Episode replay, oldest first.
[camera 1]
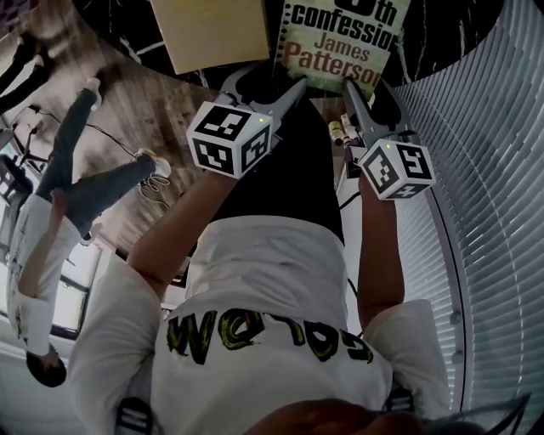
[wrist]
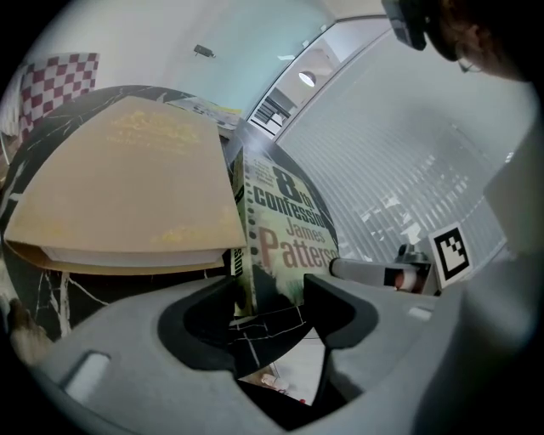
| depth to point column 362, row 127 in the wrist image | 16.4 inches |
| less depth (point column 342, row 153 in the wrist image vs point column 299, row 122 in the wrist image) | point column 342, row 153 in the wrist image |
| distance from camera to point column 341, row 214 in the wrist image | 18.3 inches |
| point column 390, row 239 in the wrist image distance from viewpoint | 12.8 inches |
